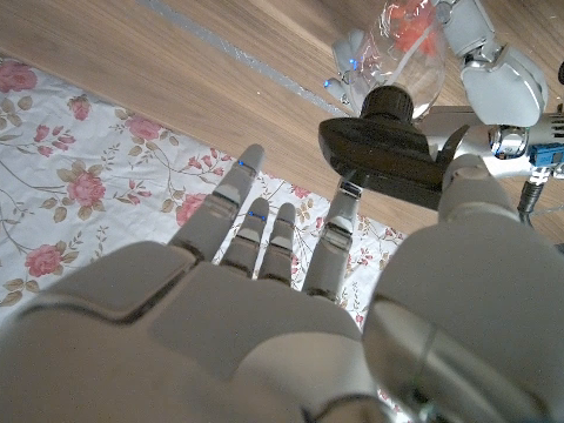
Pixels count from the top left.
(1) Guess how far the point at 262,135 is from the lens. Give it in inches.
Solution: around 21.0 inches
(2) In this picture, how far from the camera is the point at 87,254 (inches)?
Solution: around 19.0 inches
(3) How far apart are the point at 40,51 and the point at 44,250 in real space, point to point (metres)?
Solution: around 0.304 metres
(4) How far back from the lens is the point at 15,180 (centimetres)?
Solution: around 46.9 centimetres
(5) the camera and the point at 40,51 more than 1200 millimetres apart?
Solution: no
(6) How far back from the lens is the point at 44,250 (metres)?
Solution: around 0.462 metres
